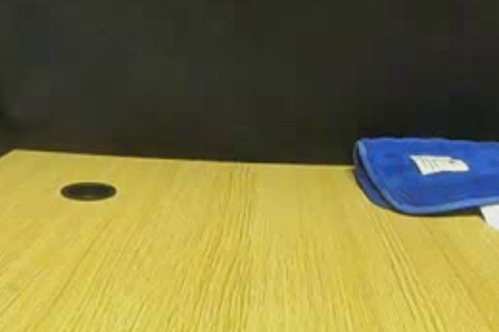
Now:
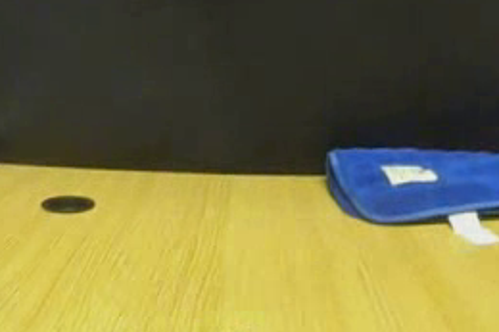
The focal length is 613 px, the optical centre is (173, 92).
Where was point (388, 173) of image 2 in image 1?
[418, 163]
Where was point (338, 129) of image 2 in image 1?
[366, 118]
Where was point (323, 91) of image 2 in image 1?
[352, 78]
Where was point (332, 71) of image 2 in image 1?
[362, 59]
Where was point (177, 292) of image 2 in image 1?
[201, 283]
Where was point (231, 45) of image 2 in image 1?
[258, 30]
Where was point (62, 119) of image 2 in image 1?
[84, 106]
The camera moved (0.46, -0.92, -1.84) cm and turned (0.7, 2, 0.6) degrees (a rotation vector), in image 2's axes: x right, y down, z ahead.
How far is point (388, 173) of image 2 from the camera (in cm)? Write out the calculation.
Match in image 1: (418, 163)
Lens distortion: too large to triangulate
Depth ~ 63.8 cm
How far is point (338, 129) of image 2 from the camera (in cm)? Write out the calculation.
Match in image 1: (366, 118)
Lens distortion: too large to triangulate
Depth ~ 70.0 cm
